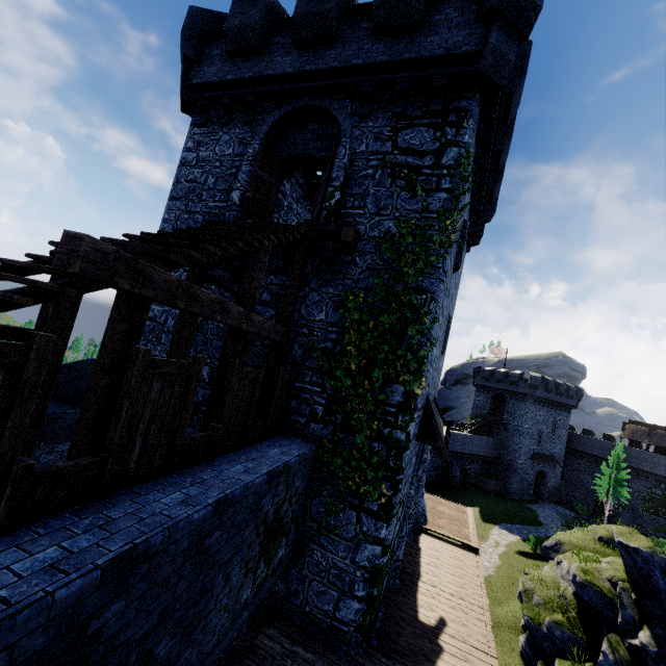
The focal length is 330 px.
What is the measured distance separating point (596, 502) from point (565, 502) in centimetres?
432

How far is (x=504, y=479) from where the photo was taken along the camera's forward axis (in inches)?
1850

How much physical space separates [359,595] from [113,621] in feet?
20.5

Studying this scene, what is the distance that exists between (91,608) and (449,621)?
1004cm

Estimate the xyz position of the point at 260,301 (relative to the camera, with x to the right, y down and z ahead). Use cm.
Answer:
(-211, -93, 973)

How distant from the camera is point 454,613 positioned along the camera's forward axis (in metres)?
9.54

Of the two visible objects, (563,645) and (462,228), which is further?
(563,645)

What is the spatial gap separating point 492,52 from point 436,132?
2065mm

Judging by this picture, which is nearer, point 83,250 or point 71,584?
point 71,584

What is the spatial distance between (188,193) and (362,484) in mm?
10757

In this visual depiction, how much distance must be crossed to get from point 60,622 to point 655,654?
18.5 metres

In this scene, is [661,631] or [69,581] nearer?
[69,581]

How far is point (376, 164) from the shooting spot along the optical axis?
9227 millimetres

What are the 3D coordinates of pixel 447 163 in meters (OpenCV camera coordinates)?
(2.95, -4.33, 8.53)

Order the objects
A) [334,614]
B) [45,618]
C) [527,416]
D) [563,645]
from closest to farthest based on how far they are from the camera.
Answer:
[45,618] < [334,614] < [563,645] < [527,416]

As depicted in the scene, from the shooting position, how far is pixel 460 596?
34.1 ft

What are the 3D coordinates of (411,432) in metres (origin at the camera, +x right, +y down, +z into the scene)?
(1.90, 2.41, 8.06)

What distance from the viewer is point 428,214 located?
848 cm

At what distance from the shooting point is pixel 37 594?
2312 mm

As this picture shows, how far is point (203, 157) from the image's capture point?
37.8ft

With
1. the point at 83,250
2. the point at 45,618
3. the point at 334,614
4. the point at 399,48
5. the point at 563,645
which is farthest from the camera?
the point at 563,645

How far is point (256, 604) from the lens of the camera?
6.56m

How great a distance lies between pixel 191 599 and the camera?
410cm
